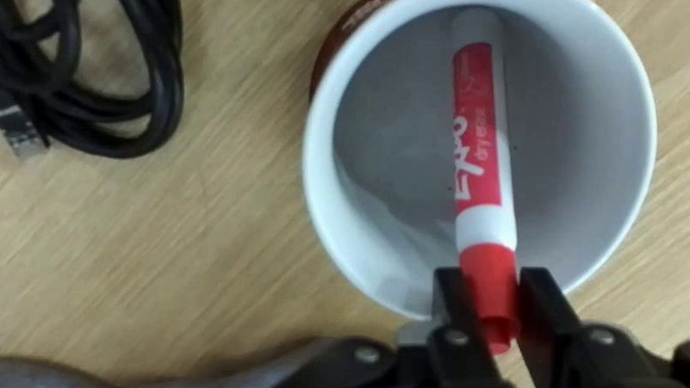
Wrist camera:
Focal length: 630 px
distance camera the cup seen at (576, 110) 20 centimetres
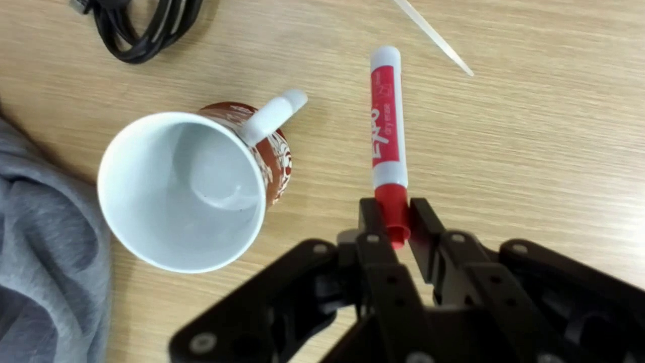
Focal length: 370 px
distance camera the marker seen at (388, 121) 18 centimetres
